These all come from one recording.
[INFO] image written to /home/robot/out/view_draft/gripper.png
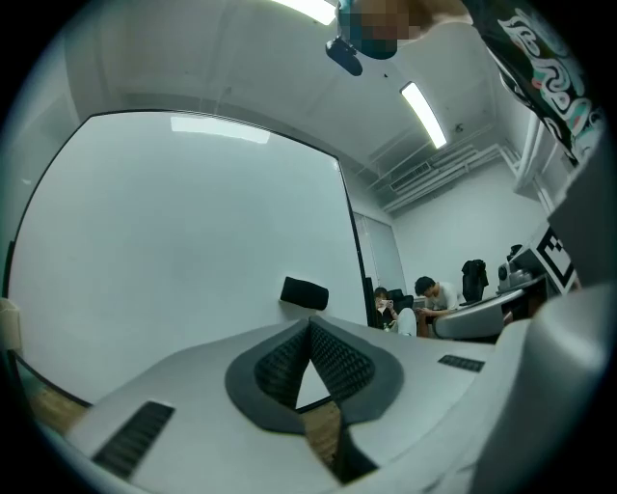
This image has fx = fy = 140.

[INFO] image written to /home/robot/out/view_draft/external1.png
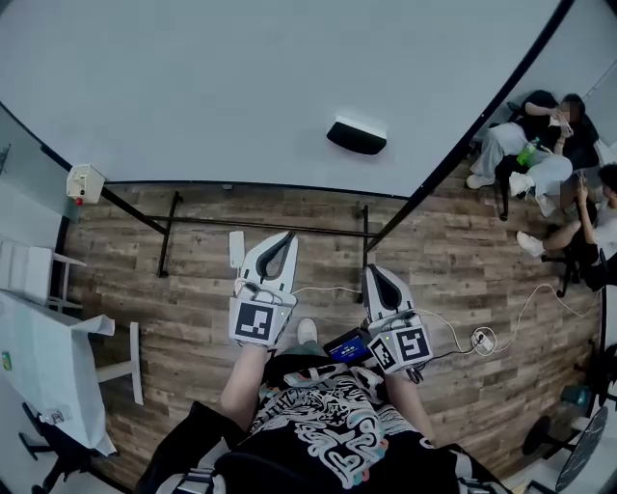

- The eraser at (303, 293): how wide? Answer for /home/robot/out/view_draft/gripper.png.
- About 0.056 m.
